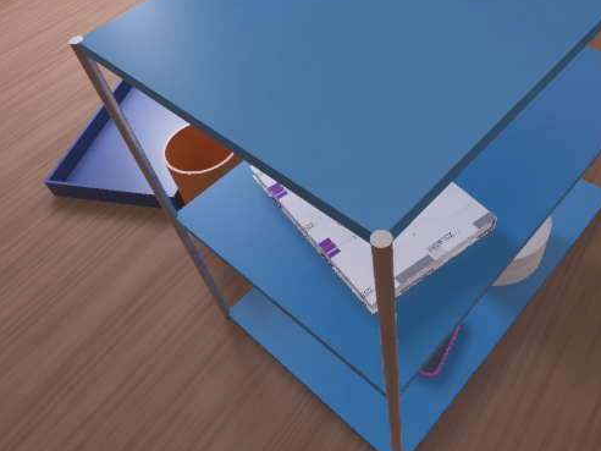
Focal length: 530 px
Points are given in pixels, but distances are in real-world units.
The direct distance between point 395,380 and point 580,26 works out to 21.4 cm.
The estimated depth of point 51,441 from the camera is 55.0 cm.
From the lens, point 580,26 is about 26.3 cm away.
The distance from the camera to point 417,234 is 39.4 cm.
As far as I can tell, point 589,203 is 60.5 cm from the camera.
